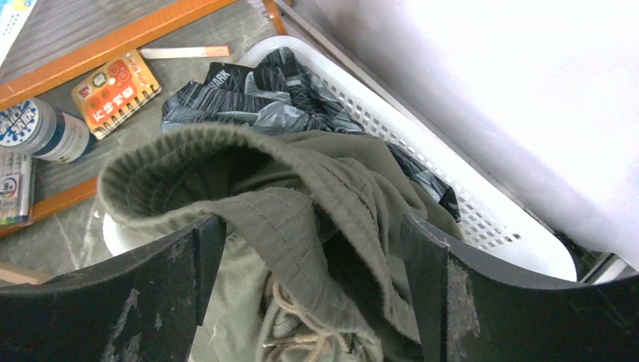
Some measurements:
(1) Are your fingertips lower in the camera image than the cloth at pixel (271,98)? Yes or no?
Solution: Yes
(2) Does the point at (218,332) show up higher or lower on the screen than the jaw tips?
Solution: Lower
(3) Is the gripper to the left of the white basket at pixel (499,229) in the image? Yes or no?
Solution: Yes
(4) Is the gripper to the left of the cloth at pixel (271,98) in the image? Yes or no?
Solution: No
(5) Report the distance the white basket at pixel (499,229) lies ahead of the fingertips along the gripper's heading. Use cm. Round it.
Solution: 7 cm
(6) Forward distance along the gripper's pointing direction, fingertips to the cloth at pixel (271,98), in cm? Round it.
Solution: 15 cm
